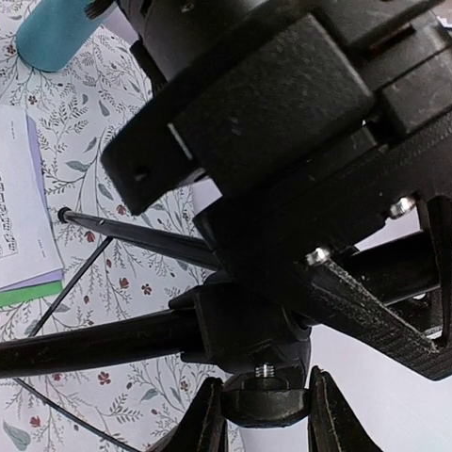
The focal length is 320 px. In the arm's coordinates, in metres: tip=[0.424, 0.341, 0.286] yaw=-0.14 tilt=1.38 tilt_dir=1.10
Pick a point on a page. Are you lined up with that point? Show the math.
Page: at (8, 242)
Spot straight below the gripper: (267, 388)
Offset right in the picture: about -0.056 m
Offset up in the picture: about 0.137 m
Picture right, in the arm's axes = (cos(yaw), sin(yaw)) = (cos(-0.14), sin(-0.14)) = (0.990, -0.140)
Picture up, in the arm's axes = (-sin(yaw), cos(yaw)) = (0.140, 0.990)
Move = offset right * picture right + offset up * picture up = -0.056 * (0.990, -0.140) + 0.137 * (0.140, 0.990) = (-0.036, 0.143) m
Target = tip + move = (0.424, 0.341) + (-0.036, 0.143) = (0.388, 0.484) m
Length of the move = sqrt((-0.036)^2 + 0.143^2) = 0.147 m
Lined up (within 0.02 m)? 0.147 >= 0.02, so no
